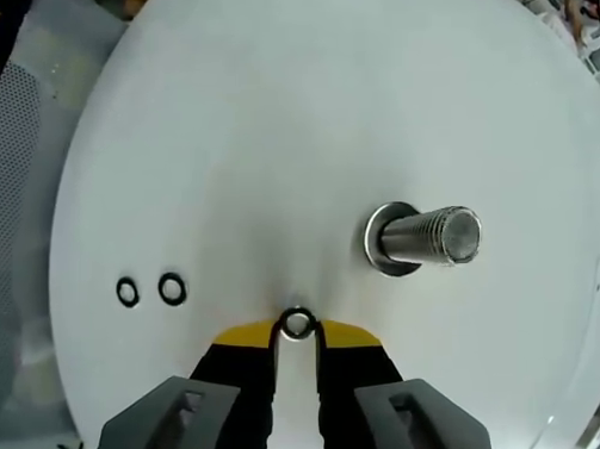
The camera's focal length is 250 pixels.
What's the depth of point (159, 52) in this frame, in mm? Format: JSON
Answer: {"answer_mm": 137}
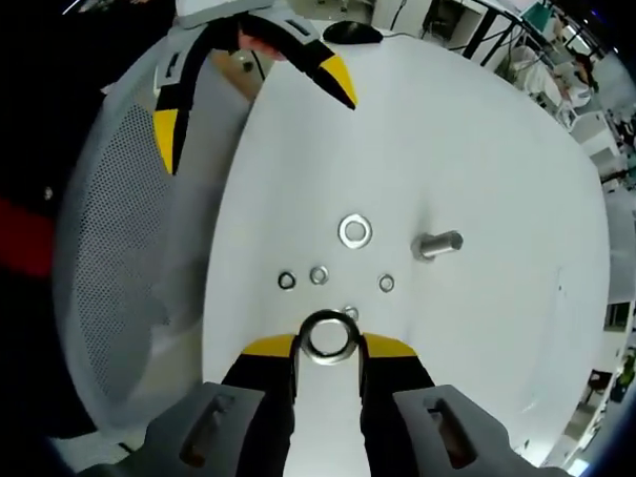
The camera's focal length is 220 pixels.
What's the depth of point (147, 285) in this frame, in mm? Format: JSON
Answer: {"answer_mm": 183}
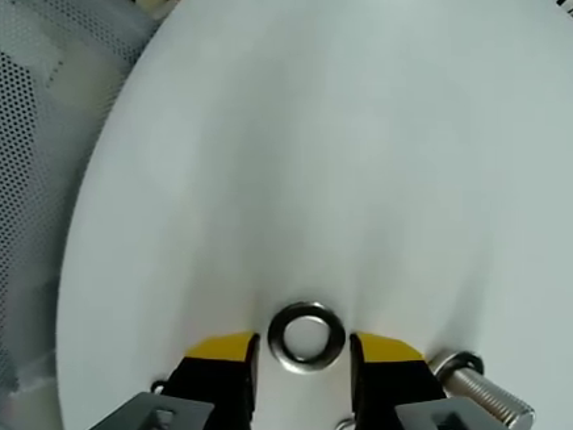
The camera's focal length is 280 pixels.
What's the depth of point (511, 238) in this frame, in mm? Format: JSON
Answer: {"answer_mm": 120}
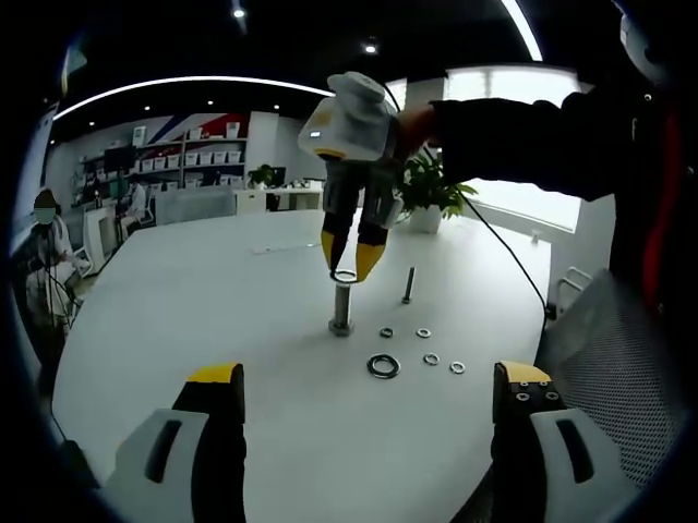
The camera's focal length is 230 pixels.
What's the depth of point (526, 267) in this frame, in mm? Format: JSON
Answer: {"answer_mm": 679}
